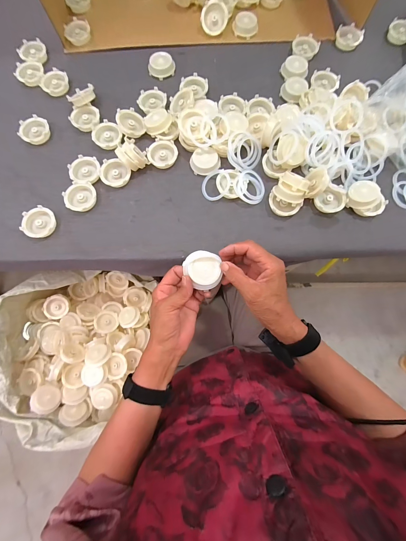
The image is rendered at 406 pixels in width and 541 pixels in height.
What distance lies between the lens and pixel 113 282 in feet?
2.068

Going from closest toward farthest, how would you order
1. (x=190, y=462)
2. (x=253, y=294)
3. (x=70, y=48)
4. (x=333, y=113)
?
(x=190, y=462) < (x=253, y=294) < (x=333, y=113) < (x=70, y=48)

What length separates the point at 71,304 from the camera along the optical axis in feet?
2.065

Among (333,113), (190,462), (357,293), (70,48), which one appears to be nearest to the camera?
(190,462)

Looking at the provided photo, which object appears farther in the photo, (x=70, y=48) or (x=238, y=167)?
(x=70, y=48)

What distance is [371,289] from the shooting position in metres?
1.088

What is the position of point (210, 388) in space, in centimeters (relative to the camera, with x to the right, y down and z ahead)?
(1.2, 19.0, 38.0)

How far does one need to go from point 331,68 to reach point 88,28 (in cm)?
55.2

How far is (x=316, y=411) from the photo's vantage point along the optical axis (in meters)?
0.288

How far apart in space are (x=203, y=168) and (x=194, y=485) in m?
0.460

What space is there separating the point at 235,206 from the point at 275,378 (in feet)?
1.010

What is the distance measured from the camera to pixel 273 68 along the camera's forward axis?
20.80 inches

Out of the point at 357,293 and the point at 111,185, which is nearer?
the point at 111,185

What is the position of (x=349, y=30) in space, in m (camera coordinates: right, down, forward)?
(0.332, -0.546, 0.536)

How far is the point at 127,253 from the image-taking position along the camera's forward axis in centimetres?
42.9

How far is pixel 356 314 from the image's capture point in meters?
1.087

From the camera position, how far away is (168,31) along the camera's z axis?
1.837ft

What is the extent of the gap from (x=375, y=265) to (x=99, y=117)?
4.124 ft

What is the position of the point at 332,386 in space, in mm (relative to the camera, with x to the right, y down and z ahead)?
(173, 155, 313)

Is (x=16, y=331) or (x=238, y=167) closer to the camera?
(x=238, y=167)

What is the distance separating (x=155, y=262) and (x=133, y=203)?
12.5cm

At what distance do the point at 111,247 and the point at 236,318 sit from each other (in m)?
0.306

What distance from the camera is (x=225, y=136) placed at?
439mm
